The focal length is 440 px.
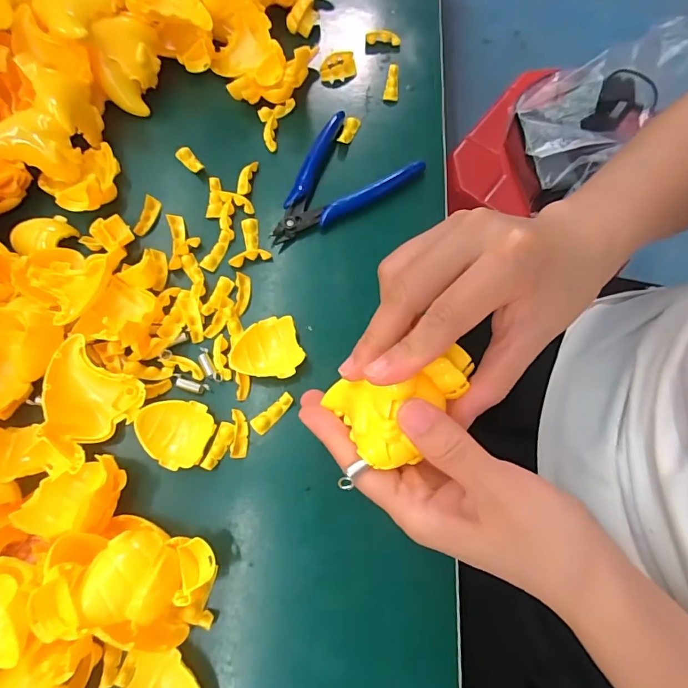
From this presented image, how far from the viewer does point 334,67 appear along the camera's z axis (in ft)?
1.184

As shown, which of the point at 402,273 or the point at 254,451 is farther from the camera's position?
the point at 254,451

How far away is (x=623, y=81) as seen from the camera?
571mm

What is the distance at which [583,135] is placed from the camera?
56.5 centimetres

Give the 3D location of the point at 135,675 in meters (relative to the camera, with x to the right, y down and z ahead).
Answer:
(-0.107, 0.171, 0.228)

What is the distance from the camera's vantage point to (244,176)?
0.327 m

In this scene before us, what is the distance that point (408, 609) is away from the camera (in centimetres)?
24.6

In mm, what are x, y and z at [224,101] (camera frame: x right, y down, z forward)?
(-98, -198, 363)

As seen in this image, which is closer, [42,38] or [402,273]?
[402,273]

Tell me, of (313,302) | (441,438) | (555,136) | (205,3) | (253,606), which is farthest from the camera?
(555,136)

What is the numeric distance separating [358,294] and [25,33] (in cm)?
30.0

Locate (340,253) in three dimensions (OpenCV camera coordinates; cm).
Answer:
(-0.2, -6.3, 30.9)

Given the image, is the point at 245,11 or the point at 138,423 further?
the point at 245,11

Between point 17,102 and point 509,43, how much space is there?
5.334ft

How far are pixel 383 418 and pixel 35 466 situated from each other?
203mm

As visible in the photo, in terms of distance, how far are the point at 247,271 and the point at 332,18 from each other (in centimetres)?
25.3

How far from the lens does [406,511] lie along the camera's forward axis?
19.4 cm

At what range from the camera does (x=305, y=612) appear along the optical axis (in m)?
0.239

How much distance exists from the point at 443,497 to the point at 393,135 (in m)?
0.298

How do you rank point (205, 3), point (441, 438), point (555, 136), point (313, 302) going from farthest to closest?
point (555, 136) → point (205, 3) → point (313, 302) → point (441, 438)

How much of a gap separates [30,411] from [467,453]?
0.854 feet

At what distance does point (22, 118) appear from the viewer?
30.2 cm

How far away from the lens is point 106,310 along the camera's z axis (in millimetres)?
286
